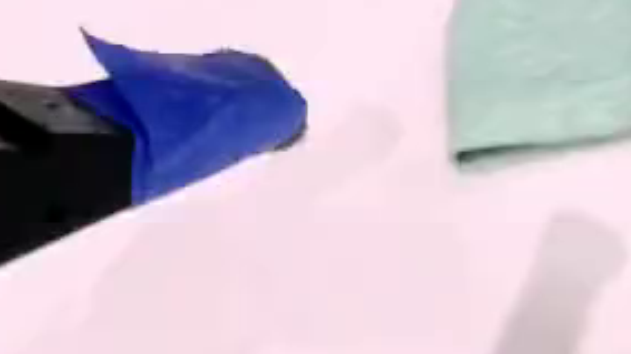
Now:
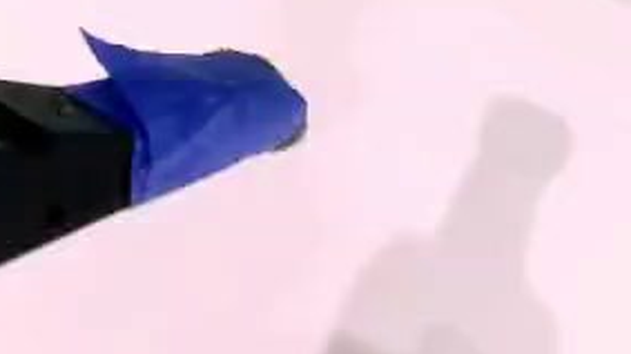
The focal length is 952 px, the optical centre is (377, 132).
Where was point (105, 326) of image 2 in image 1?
out of view
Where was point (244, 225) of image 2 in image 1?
out of view
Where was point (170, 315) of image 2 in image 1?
out of view
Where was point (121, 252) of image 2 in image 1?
out of view
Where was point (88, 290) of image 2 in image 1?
out of view
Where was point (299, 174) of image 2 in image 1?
out of view
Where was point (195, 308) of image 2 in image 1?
out of view
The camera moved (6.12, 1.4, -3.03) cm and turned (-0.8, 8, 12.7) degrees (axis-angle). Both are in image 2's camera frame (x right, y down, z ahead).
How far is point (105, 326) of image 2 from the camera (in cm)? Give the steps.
Match in image 1: out of view, so can't triangulate
Depth by eye: about 18.9 cm
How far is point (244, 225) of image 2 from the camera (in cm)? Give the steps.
Match in image 1: out of view, so can't triangulate
Depth by eye: about 17.4 cm
